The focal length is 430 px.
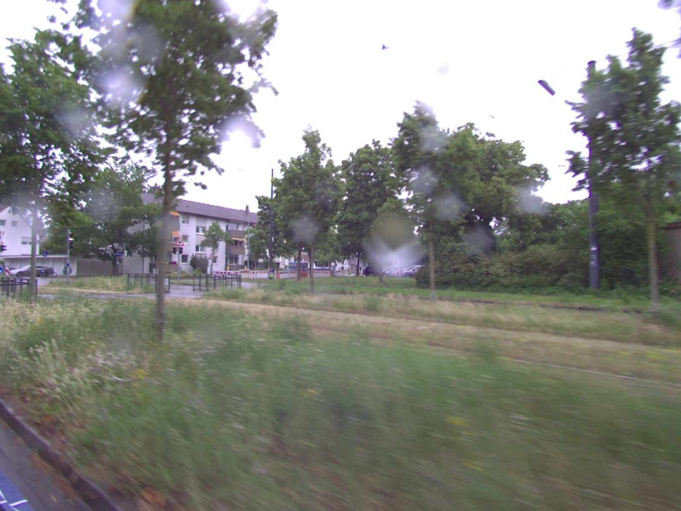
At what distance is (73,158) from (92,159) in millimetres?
590

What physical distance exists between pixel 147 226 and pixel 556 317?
53752 millimetres

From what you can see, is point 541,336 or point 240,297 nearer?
point 541,336

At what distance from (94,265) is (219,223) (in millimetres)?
19551

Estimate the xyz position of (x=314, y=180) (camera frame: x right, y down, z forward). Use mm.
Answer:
(-1062, -2983, 17410)

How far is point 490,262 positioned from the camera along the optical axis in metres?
25.4

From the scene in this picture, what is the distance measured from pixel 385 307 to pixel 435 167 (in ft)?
15.6

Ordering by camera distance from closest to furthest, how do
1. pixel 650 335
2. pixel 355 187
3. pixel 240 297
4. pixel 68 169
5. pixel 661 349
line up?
1. pixel 661 349
2. pixel 650 335
3. pixel 68 169
4. pixel 240 297
5. pixel 355 187

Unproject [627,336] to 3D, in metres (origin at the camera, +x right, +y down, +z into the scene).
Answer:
(6.10, 1.68, 9.36)

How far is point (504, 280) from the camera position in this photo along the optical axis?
78.9 feet

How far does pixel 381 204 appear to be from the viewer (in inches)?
1198

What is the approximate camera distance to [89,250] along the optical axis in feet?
157

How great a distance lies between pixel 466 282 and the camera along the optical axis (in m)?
25.1

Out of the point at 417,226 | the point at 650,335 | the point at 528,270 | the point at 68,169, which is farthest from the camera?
the point at 417,226

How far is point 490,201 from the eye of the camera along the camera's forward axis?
24.7 meters

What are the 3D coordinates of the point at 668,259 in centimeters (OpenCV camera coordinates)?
(1506, 15, 2027)

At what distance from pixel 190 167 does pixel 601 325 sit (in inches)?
385

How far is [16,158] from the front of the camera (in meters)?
9.31

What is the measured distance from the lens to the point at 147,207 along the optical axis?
47.6 m

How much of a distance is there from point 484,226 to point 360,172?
8.74 m

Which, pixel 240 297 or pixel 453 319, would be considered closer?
pixel 453 319

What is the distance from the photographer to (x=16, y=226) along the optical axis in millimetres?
68412

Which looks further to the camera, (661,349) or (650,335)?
(650,335)
